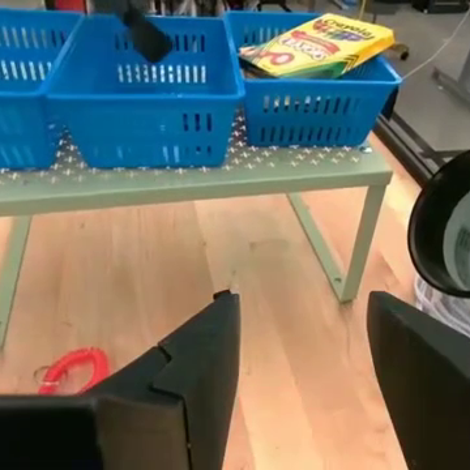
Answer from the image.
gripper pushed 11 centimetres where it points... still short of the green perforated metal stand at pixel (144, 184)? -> Yes.
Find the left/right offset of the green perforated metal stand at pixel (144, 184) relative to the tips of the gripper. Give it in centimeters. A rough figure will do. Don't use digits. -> Nine centimetres to the left.
